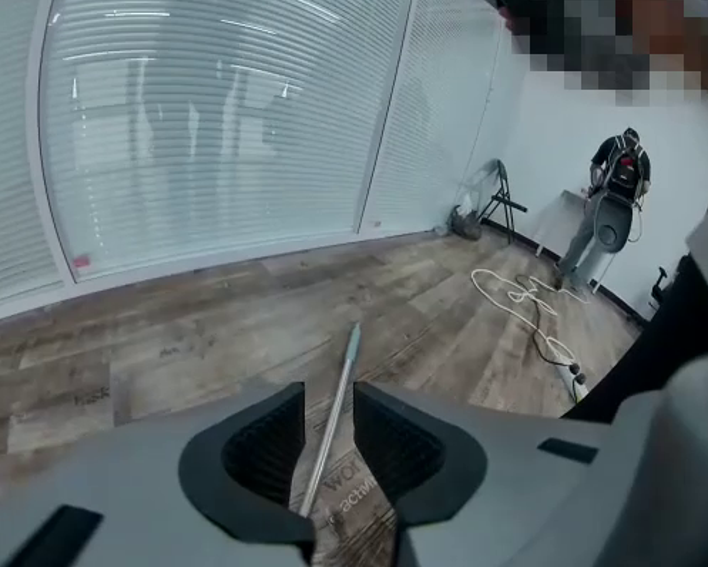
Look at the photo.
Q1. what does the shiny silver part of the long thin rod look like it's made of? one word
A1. metal

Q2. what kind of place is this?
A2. it looks like an indoor room with glass panels, blinds and a wood-look floor.

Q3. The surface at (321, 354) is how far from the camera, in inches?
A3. 16.8

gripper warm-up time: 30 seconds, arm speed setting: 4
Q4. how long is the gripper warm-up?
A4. 30 seconds

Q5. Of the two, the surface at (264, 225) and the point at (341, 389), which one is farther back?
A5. surface at (264, 225)

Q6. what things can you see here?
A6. there's a thin rod with a teal end, some cables, a dark folding chair or stand, window blinds, and a person wearing a backpack-like rig.

